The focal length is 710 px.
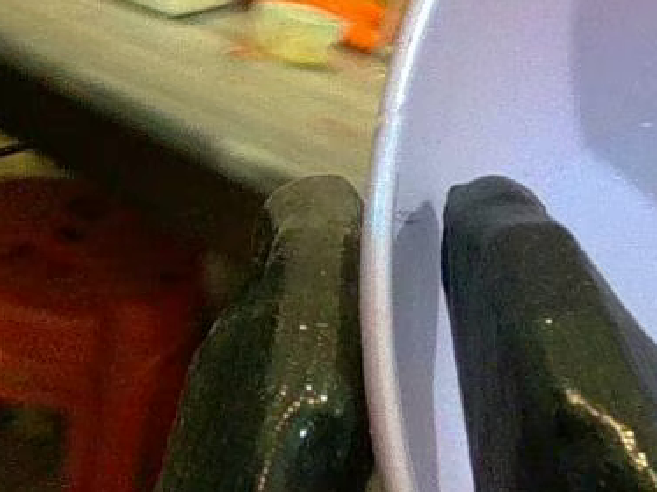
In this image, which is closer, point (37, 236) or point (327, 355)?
point (327, 355)

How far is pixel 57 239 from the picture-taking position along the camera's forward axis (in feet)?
2.701

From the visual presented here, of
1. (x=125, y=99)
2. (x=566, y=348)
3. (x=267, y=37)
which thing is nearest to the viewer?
(x=566, y=348)

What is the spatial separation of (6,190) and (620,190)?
34.17 inches

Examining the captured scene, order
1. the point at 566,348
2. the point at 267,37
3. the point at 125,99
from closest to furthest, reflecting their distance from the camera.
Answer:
the point at 566,348 < the point at 125,99 < the point at 267,37

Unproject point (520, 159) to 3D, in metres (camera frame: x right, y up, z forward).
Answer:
(0.029, 0.013, 0.106)

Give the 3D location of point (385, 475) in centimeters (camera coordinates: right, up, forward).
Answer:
(0.5, -2.0, 6.5)

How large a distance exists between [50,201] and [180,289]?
207mm

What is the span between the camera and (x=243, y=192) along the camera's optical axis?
455 mm

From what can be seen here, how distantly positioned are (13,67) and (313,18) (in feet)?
1.024

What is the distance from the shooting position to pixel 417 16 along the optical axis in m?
0.070

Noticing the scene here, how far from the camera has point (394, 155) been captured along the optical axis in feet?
0.238

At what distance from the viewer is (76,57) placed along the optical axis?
49.9 cm

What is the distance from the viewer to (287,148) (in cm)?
46.8

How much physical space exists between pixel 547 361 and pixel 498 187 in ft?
0.094

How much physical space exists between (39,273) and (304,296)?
2.582ft

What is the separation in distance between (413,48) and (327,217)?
21 millimetres

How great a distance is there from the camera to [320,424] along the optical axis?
5.8 cm

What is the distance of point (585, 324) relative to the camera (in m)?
0.062

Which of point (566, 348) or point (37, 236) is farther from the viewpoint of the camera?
point (37, 236)

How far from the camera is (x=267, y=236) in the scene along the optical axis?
0.077 metres

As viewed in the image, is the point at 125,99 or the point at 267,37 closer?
the point at 125,99

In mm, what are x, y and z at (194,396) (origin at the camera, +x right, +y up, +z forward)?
(-11, -13, 61)
